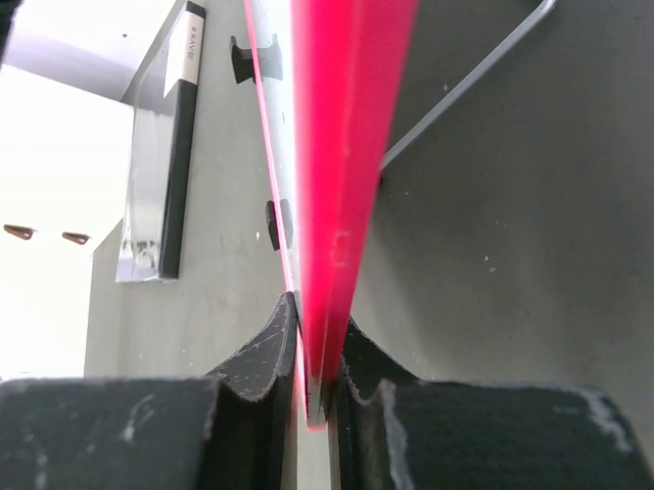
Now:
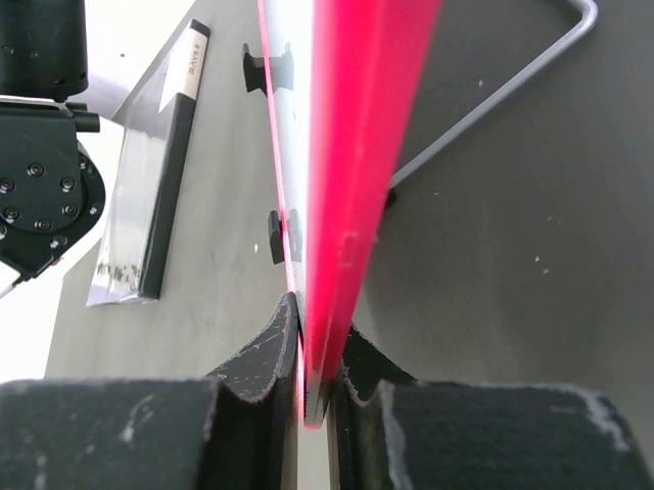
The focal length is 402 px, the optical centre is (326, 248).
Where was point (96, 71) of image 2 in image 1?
[102, 53]
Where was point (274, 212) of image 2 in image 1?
[270, 202]
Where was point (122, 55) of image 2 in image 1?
[124, 35]
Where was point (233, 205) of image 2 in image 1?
[236, 192]
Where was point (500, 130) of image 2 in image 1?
[464, 130]
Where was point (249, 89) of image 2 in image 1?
[239, 80]
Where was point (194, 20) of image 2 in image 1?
[189, 2]
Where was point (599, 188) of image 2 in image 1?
[545, 192]
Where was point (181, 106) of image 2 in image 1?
[183, 92]
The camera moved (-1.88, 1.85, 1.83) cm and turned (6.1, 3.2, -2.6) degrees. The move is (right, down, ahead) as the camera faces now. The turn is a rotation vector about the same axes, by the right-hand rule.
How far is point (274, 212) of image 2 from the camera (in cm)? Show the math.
Same point in image 1: (270, 202)
Lens distortion: small
With the camera's turn undone = (270, 202) rotated by (-6.1, -3.2, 2.6) degrees = (249, 242)
Shift in y = 242 - 212 = 30 px
Pixels from centre = 242 - 248 = -6 px
Depth = (focal length * move down - pixels from centre * move ahead) / shift = (402 * 1.85 - (-6) * 1.83) / 30 = (743.7 - (-10.98)) / 30 = 754.68 / 30 = 25.2 cm
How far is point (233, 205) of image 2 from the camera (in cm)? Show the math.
Same point in image 1: (236, 192)
Lens distortion: small
With the camera's turn undone = (236, 192) rotated by (-6.1, -3.2, 2.6) degrees = (215, 230)
Shift in y = 230 - 205 = 25 px
Pixels from centre = 230 - 248 = -18 px
Depth = (focal length * move down - pixels from centre * move ahead) / shift = (402 * 1.85 - (-18) * 1.83) / 25 = (743.7 - (-32.94)) / 25 = 776.64 / 25 = 31.1 cm
